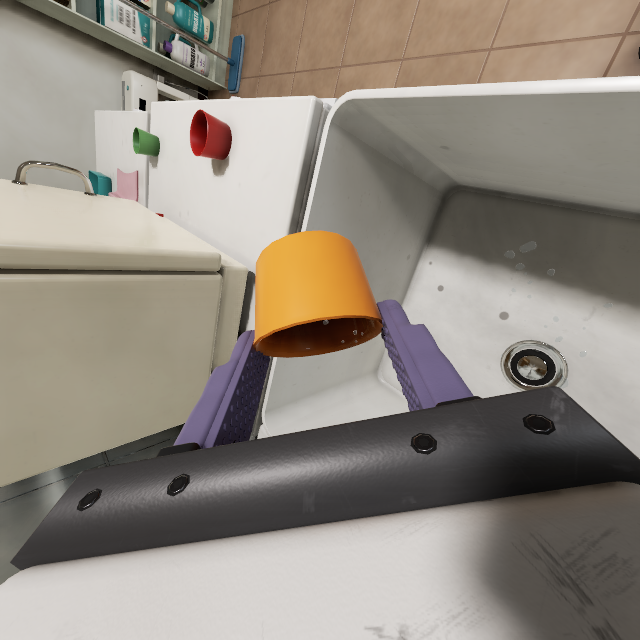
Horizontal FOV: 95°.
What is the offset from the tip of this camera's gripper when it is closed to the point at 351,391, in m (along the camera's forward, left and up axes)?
(0.477, -0.067, -0.147)

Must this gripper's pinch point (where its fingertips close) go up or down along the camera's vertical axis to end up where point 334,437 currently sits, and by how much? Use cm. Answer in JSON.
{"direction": "down", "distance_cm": 1.8}

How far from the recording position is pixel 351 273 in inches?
5.03

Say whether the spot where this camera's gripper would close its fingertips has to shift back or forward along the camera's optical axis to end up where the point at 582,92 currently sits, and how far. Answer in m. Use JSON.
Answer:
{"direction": "forward", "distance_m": 0.038}

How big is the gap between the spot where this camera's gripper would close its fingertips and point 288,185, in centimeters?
32.1

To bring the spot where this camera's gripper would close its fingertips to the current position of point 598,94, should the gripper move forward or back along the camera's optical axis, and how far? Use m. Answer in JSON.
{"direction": "forward", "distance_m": 0.035}

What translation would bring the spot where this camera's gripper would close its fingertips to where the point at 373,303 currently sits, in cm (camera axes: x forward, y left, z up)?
(-2.1, -2.4, 1.4)

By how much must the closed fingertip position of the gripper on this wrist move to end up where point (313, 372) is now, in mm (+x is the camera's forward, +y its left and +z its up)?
(378, 12, -89)

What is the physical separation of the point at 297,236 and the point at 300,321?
42 millimetres

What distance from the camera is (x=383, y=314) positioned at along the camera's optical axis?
132 mm

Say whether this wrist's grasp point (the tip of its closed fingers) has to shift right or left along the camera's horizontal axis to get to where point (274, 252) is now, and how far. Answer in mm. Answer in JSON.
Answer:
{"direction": "left", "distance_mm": 21}

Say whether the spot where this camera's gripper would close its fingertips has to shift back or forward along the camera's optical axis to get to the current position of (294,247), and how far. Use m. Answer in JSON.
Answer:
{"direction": "back", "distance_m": 0.024}

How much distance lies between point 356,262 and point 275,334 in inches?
2.32

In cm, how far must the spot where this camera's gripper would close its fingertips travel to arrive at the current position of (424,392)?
7.6

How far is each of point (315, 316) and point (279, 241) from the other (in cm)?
4.3

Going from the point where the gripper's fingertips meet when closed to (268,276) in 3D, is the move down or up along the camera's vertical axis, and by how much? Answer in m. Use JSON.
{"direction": "up", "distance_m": 0.026}

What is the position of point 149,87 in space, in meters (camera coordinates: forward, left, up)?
(1.672, 0.974, 1.328)

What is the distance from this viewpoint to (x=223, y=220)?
1.757 feet

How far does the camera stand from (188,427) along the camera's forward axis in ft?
0.31

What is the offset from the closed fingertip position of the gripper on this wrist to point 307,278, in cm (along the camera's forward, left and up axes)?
(-3.2, 0.6, 2.3)
